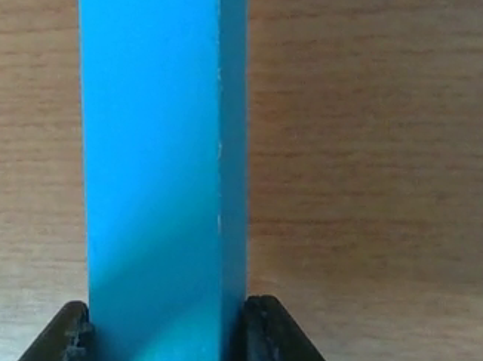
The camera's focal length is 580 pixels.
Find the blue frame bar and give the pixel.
(159, 67)
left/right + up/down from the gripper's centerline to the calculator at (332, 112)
This image doesn't seem to have a calculator in it.
